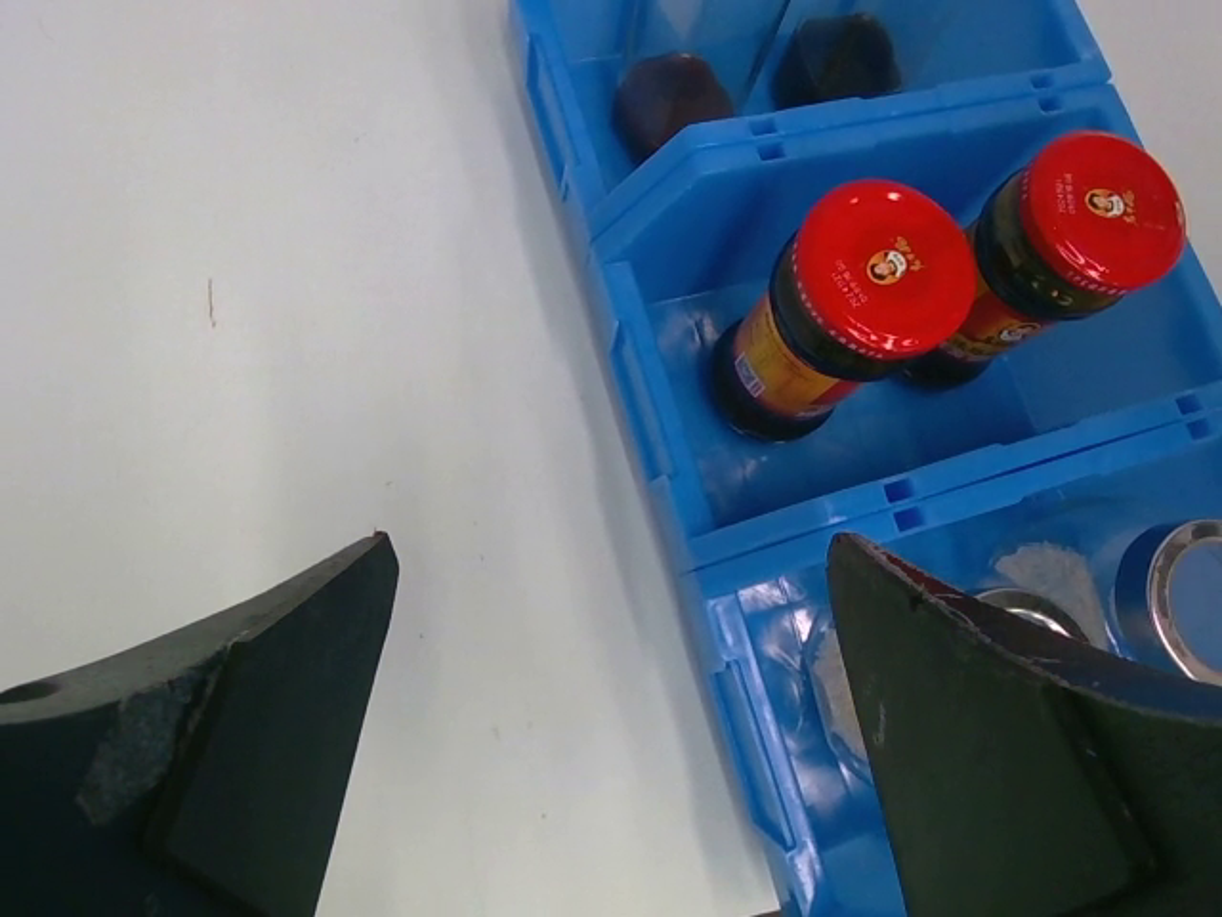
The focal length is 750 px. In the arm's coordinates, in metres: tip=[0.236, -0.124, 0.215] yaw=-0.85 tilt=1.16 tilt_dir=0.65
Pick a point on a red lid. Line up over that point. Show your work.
Red lid: at (884, 268)
Going straight down, the gripper lands at: (545, 622)
Gap right in the picture: about 0.107 m
Gap up in the picture: about 0.112 m
Picture right, in the arm's axes = (cos(yaw), sin(yaw)) = (cos(-0.85), sin(-0.85)) = (0.660, -0.751)
Picture up, in the arm's axes = (-sin(yaw), cos(yaw)) = (0.751, 0.660)
Move = gap right * picture right + gap up * picture up = 0.107 * (0.660, -0.751) + 0.112 * (0.751, 0.660) = (0.155, -0.006) m
New position = tip + move = (0.236, -0.124) + (0.155, -0.006) = (0.391, -0.130) m
Distance to move = sqrt(0.155^2 + (-0.006)^2) = 0.155 m
Lined up before the move (within 0.02 m)? 0.155 >= 0.02, so no
